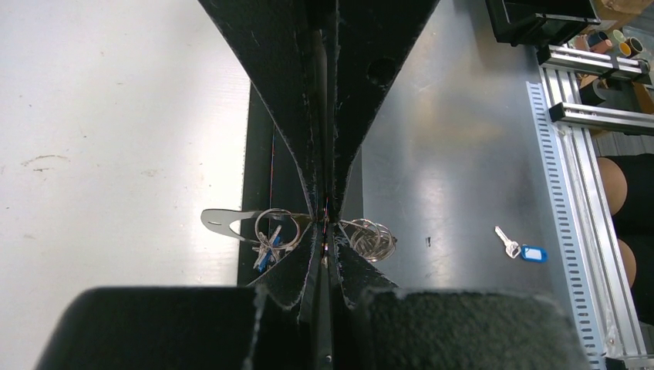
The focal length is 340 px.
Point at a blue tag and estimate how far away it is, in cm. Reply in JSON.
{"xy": [532, 253], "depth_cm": 51.7}
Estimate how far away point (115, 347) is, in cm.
3.0
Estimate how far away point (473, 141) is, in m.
0.556
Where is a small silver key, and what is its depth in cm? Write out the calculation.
Position in the image: (511, 247)
Edges: (495, 231), (518, 254)
Apparent span = √((518 − 495)² + (254 − 231)²) = 33 px
Real span ≈ 5.1 cm
Distance from the camera = focal length × real span / apparent span = 340 × 5.1 / 33 = 52.5 cm
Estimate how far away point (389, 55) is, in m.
0.079
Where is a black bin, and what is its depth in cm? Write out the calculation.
Position in the image: (532, 22)
Edges: (491, 23), (598, 23)
Apparent span = 598 − 491 = 107 px
Real span ≈ 18.2 cm
Distance from the camera = focal length × real span / apparent span = 340 × 18.2 / 107 = 57.8 cm
